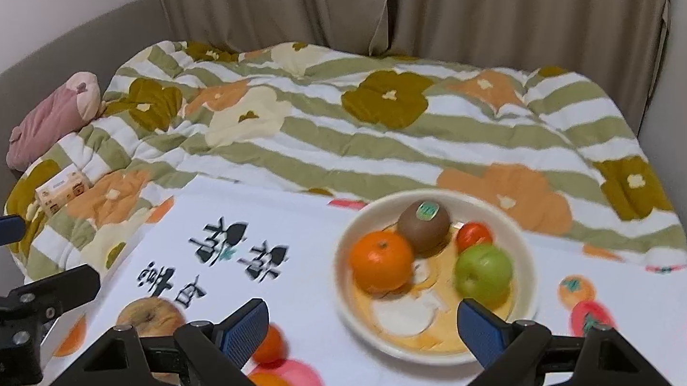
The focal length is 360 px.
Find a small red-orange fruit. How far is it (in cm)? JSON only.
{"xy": [473, 235], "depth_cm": 33.0}
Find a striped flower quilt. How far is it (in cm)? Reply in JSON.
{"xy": [403, 136], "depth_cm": 83.9}
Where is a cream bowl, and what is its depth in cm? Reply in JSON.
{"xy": [529, 261], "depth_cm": 31.0}
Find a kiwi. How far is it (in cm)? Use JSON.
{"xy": [423, 223], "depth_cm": 33.6}
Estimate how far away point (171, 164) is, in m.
0.84
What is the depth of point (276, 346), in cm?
27.1
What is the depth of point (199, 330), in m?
0.09
